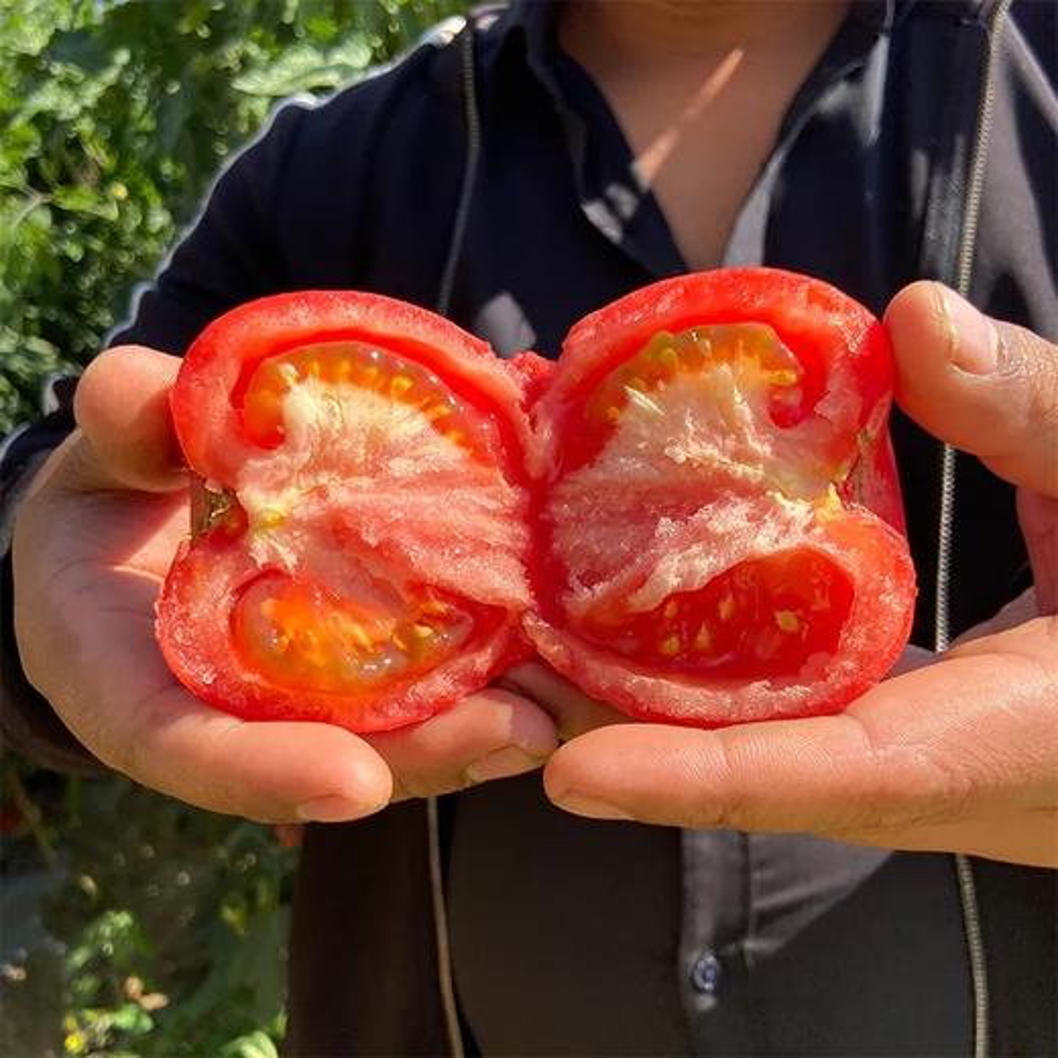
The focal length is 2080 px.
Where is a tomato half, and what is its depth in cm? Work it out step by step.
Pixel: (721, 501)
Endpoints: (713, 721), (729, 273)
Size in the image = sqrt((729 - 713)**2 + (721 - 273)**2) = 448 px
Real size ~ 8.0 cm
Depth = focal length * real size / size in the image = 2080 * 8.0 / 448 = 37.1 cm
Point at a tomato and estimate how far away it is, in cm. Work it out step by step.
Pixel: (544, 507)
Endpoints: (196, 519), (898, 495)
Size in the image = sqrt((898 - 196)**2 + (519 - 495)**2) = 702 px
Real size ~ 12.6 cm
Depth = focal length * real size / size in the image = 2080 * 12.6 / 702 = 37.3 cm
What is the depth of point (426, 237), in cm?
45.3
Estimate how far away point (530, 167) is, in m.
0.450
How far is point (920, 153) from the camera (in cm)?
42.1
